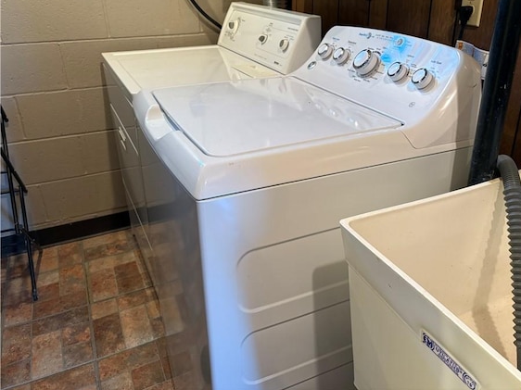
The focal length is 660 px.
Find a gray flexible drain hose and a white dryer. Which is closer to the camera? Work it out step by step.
Gray flexible drain hose: pixel (519, 266), depth ≈ 119.2 cm
White dryer: pixel (188, 66), depth ≈ 196.6 cm
Depths: 119.2 < 196.6
Answer: gray flexible drain hose
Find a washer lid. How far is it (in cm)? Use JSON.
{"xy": [262, 115], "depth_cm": 146.0}
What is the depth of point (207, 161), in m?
1.231
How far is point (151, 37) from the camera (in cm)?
235.3
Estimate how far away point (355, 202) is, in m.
1.382
